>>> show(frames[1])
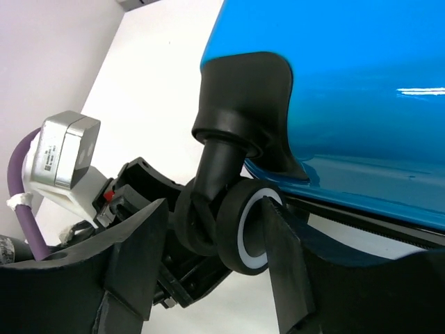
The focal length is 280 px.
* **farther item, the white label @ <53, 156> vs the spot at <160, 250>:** white label @ <53, 156>
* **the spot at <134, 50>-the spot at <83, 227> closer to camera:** spot at <83, 227>
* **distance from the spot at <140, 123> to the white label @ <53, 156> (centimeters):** 36.5
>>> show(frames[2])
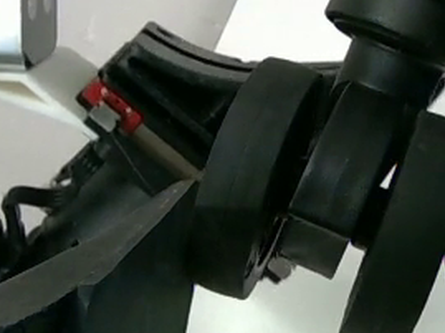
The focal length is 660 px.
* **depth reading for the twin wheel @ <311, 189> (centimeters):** 13.5
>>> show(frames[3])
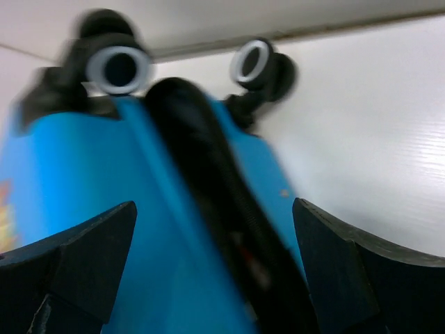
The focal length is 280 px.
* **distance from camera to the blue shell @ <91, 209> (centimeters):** 14.7
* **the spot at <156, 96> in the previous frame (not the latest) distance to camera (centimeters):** 22.5
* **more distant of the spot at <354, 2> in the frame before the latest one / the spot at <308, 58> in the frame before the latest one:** spot at <308, 58> in the frame before the latest one
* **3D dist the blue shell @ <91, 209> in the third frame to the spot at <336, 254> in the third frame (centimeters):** 12.3
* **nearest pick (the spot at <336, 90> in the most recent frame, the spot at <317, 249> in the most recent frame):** spot at <317, 249> in the most recent frame
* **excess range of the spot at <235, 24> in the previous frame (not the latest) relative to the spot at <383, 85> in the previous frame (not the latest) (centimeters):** 59.6
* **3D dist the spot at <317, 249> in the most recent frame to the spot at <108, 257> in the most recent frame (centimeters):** 8.5
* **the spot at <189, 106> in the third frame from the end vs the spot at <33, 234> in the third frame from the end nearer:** spot at <33, 234> in the third frame from the end
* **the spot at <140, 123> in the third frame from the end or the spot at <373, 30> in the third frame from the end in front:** spot at <373, 30> in the third frame from the end
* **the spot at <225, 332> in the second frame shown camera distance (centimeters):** 53.5
